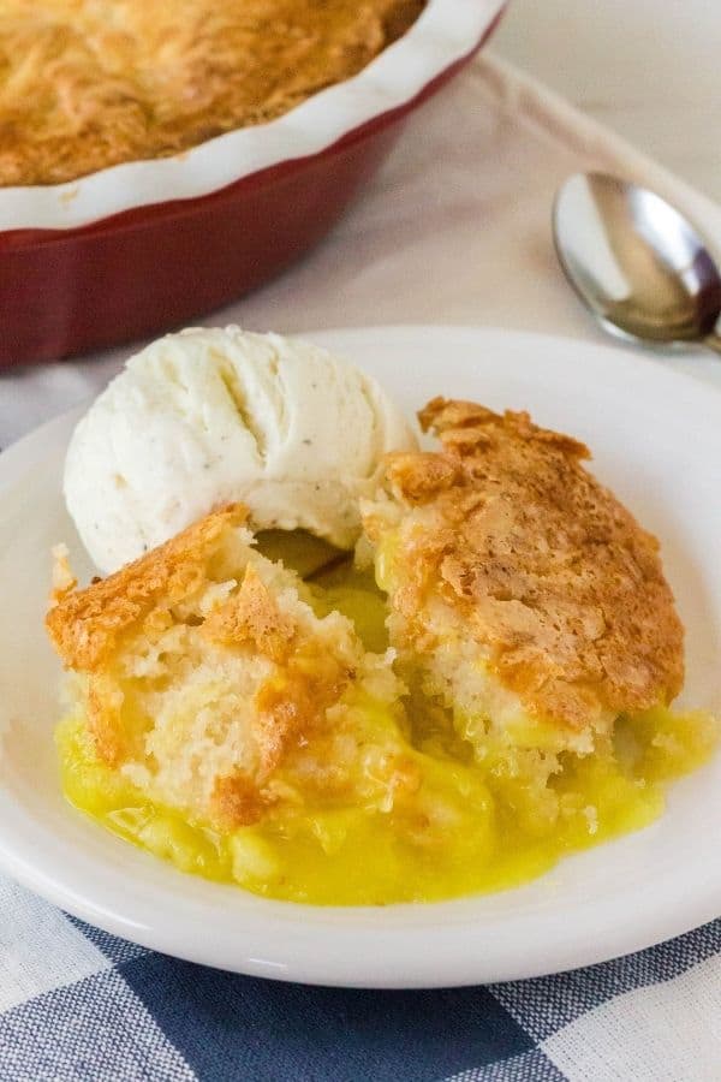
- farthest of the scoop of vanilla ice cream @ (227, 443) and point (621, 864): the scoop of vanilla ice cream @ (227, 443)
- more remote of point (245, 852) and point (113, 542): point (113, 542)
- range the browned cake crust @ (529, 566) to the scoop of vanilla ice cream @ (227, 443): 0.063 meters
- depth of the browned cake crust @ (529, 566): 0.362 meters
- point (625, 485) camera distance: 0.414 meters
